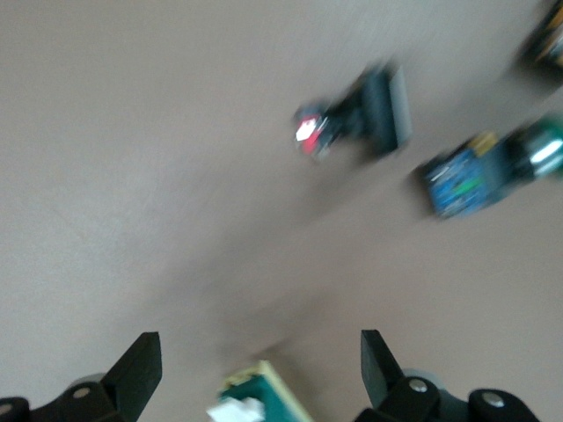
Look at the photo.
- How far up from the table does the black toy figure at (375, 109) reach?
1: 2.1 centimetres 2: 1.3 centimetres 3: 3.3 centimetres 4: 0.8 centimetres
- 3
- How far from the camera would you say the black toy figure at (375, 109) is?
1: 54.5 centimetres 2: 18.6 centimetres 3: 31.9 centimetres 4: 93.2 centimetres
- 2
